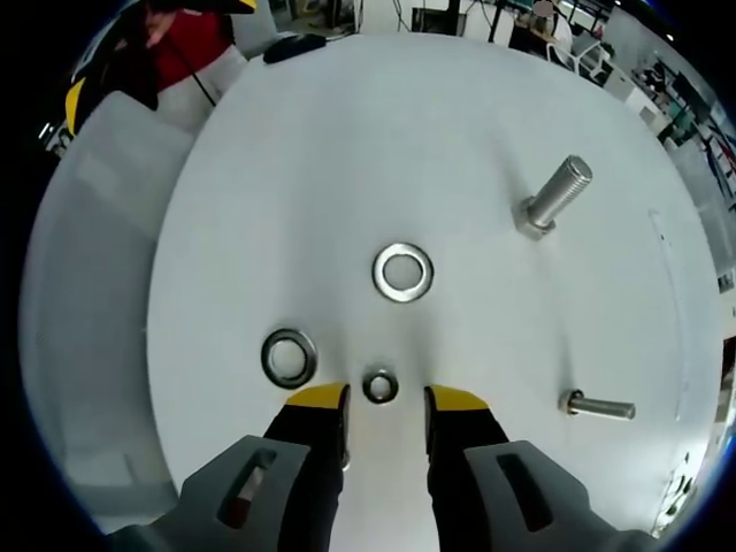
The width across the shiny small washer at 403,296 works out to 34 mm.
The camera sees the large bolt at 535,213 at a depth of 127 mm.
The distance from the large bolt at 535,213 to the shiny small washer at 403,296 is 100 mm.
